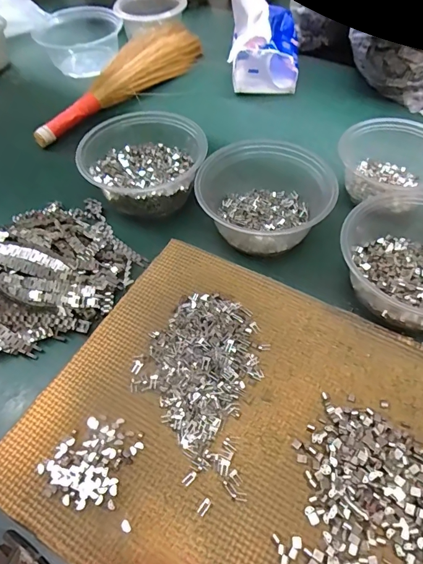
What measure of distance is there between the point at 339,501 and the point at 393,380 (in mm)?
107

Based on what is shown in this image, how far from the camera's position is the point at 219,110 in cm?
57.3

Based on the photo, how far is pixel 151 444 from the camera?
0.30 metres

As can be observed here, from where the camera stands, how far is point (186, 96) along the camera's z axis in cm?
59.5

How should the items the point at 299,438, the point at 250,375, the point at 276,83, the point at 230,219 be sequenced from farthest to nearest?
the point at 276,83, the point at 230,219, the point at 250,375, the point at 299,438

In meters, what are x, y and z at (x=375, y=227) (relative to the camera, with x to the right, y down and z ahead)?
(0.164, -0.054, 0.403)

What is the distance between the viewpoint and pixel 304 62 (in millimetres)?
634

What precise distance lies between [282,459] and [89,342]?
18.4cm

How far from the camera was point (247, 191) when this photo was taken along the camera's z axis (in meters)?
0.45

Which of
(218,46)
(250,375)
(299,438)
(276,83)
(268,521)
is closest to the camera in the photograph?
(268,521)

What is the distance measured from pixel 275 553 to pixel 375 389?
14.0cm

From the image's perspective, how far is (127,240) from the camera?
1.586 feet

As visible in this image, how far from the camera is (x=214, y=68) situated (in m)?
0.64

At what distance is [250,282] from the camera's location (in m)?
0.38

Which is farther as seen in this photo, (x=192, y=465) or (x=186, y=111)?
(x=186, y=111)

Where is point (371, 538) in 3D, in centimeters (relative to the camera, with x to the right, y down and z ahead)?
(10.2, 16.3, 25.6)

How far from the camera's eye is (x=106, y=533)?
263 millimetres

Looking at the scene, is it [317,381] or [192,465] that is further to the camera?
[317,381]

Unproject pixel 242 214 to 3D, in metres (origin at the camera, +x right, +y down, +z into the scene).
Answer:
(0.032, -0.071, 0.424)

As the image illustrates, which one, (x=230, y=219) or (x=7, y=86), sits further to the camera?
(x=7, y=86)

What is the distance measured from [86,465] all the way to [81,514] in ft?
0.10

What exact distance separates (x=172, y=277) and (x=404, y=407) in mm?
226

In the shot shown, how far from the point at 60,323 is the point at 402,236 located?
33.4cm
